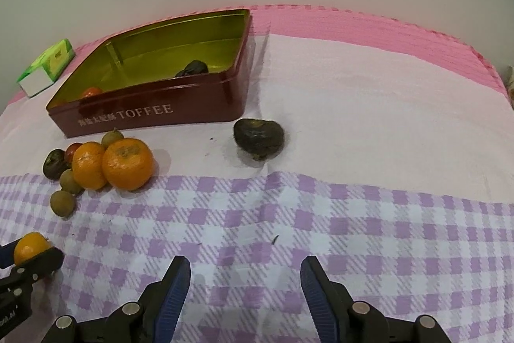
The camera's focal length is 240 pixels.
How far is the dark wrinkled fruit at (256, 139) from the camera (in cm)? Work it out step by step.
Real size ≈ 3.5 cm
Edge pixels: (234, 137), (283, 142)
Size in pixels = √((283 − 234)² + (142 − 137)²) = 49 px
Depth = focal length × real size / size in pixels = 240 × 3.5 / 49 = 17.1 cm
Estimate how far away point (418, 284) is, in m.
0.122
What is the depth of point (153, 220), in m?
0.167
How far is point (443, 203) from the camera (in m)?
0.144
